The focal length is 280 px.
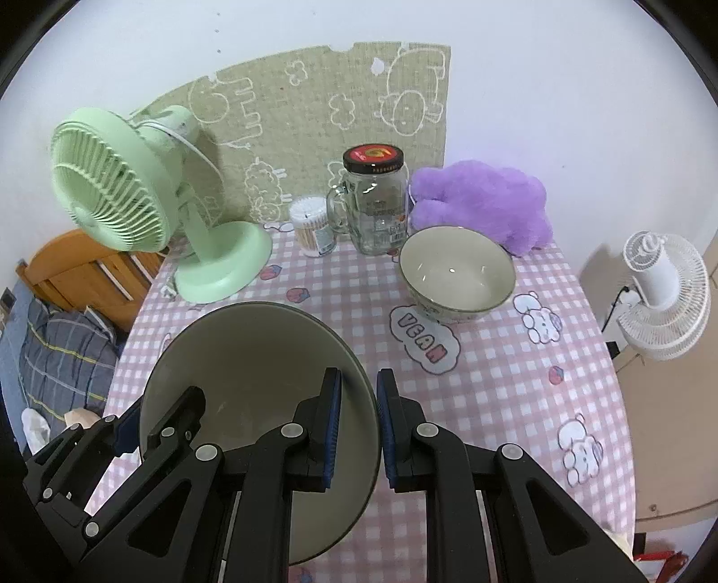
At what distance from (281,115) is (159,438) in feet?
1.286

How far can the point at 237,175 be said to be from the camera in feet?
1.244

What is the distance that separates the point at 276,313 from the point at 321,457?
0.261 feet

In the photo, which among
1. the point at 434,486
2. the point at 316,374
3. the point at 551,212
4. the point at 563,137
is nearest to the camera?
the point at 434,486

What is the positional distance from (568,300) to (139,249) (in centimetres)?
55.9

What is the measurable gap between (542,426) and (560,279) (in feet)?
0.747

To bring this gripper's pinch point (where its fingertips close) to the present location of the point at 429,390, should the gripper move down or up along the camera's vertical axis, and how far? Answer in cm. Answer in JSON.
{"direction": "down", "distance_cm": 4.7}

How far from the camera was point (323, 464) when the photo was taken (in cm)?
6.9

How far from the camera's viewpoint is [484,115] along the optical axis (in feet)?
0.961

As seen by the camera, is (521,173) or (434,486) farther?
(521,173)

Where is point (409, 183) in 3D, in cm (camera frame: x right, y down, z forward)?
(7.9, -18.7, 38.1)

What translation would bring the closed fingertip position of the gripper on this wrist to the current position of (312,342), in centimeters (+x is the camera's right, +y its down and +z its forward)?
(-2.2, -2.0, 0.0)

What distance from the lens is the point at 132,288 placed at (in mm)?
559

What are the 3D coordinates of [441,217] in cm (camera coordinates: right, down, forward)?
(11.5, -12.2, 34.9)

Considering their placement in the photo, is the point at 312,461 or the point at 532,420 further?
the point at 532,420

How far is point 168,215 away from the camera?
214 millimetres

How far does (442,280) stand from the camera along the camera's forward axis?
0.315m

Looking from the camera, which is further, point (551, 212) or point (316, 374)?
point (551, 212)

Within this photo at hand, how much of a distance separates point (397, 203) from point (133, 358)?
1.407ft

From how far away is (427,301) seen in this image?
9.63 inches

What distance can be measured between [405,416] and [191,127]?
39.1 centimetres

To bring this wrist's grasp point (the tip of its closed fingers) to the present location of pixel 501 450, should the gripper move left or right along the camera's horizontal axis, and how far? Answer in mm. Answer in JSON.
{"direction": "right", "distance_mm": 42}

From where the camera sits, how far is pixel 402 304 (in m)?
0.327

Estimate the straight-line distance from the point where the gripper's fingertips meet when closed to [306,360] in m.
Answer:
0.029

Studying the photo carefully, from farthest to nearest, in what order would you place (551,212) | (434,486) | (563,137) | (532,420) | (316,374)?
(551,212)
(563,137)
(532,420)
(316,374)
(434,486)

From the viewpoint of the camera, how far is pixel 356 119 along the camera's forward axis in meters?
0.316

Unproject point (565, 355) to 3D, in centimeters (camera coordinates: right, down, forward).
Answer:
(25.3, 5.8, 26.3)
